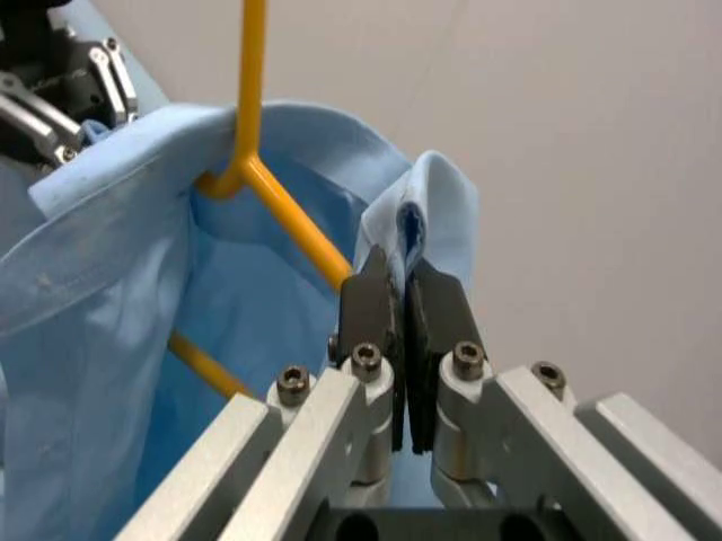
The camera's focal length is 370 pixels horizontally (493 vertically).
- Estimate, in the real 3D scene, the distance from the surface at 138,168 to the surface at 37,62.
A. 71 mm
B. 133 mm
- B.
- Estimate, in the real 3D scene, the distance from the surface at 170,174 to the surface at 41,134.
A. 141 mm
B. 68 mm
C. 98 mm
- C.
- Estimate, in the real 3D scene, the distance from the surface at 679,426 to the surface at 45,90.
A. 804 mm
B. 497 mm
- A.
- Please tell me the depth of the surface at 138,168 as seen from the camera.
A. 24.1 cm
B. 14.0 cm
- B.
